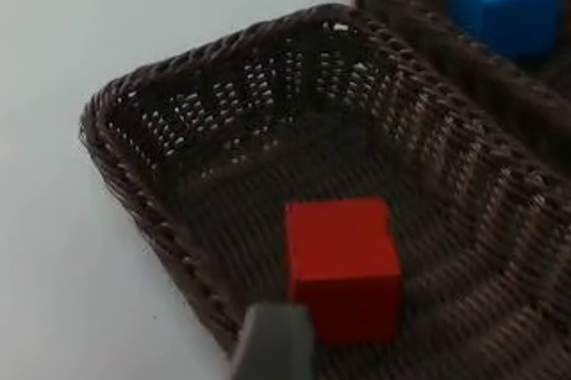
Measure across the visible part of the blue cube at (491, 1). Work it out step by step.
Physical span: about 6.7 cm
Edges: (450, 1), (561, 1)
Apparent span = 561 - 450 = 111 px
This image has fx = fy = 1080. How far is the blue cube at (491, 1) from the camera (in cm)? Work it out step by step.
Depth = focal length * physical span / apparent span = 1080 * 6.7 / 111 = 65.2 cm
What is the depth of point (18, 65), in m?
0.72
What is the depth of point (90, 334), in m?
0.55
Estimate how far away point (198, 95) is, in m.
0.63
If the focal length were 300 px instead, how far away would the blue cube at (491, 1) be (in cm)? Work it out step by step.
Depth = focal length * physical span / apparent span = 300 * 6.7 / 111 = 18.1 cm
